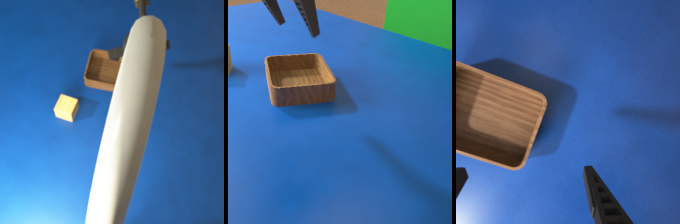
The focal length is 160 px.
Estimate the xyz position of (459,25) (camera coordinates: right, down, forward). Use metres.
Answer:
(-0.150, -0.120, 0.210)

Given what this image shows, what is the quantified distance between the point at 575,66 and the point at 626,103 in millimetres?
100

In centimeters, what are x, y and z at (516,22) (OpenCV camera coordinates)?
(-7.4, -12.8, 22.3)

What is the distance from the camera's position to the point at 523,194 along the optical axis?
0.805ft

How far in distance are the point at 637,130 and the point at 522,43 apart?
0.223m

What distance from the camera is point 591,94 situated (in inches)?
9.89

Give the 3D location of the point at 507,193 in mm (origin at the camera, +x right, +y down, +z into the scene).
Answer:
(-93, 125, 241)

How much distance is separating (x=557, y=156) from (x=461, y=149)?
0.438 feet

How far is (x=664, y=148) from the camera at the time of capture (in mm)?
280

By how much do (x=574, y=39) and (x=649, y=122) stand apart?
0.587 ft

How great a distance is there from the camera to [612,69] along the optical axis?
0.254 meters

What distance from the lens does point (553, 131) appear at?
24.6 cm

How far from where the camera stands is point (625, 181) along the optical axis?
273mm

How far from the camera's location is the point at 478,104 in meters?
0.220

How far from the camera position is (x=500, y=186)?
238mm

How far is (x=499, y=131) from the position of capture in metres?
0.228

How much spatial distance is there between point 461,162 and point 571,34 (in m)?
0.251
